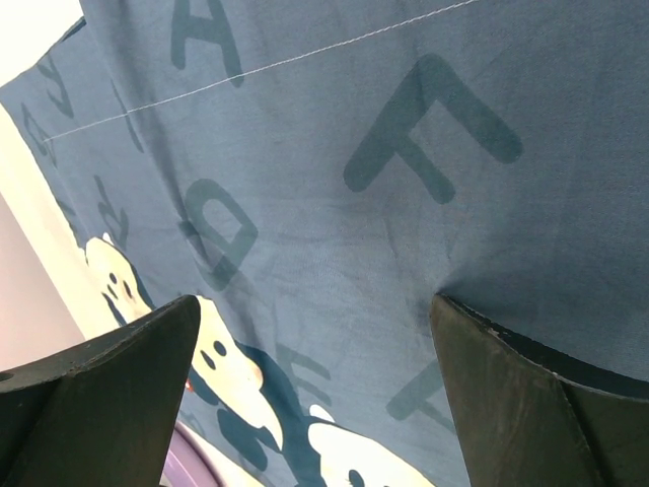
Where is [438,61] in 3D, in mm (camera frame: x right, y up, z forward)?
(31, 51, 108)

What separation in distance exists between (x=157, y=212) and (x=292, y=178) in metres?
0.142

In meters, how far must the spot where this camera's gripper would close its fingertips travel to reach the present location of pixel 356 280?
0.027

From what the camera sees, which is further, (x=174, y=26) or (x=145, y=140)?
(x=145, y=140)

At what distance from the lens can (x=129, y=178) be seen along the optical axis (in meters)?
0.273

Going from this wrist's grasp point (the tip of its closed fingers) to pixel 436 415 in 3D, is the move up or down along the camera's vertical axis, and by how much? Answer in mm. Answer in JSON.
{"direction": "down", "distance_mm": 54}

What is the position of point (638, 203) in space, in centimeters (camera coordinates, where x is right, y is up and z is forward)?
(7.4, 1.0, 9.2)

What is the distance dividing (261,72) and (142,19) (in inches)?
3.17

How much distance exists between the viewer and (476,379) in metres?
0.107

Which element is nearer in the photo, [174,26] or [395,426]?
[174,26]

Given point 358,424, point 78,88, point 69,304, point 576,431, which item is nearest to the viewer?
point 576,431

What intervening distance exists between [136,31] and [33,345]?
76.5cm

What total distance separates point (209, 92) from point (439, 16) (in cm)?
11.0

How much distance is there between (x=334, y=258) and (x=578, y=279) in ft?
0.299

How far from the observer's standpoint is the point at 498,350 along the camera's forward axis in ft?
0.310

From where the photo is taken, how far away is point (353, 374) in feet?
0.665

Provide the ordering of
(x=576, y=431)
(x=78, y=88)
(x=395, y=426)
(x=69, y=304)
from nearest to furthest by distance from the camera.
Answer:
(x=576, y=431) < (x=395, y=426) < (x=78, y=88) < (x=69, y=304)

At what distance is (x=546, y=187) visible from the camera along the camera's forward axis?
10.4 cm

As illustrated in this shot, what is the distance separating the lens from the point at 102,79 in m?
0.236

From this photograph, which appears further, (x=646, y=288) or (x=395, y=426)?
(x=395, y=426)

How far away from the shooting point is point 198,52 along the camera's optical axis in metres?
0.170

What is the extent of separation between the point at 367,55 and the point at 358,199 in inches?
1.94

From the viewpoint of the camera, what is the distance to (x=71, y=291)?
61.1 centimetres

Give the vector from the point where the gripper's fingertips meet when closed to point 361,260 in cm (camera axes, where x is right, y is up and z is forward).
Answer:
(1.9, 1.5, 1.3)

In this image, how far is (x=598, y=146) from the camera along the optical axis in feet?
0.304

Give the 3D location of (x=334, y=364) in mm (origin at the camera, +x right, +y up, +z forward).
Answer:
(5, -62, 210)

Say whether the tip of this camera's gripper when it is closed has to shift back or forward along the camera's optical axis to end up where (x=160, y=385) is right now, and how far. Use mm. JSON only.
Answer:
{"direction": "back", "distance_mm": 37}
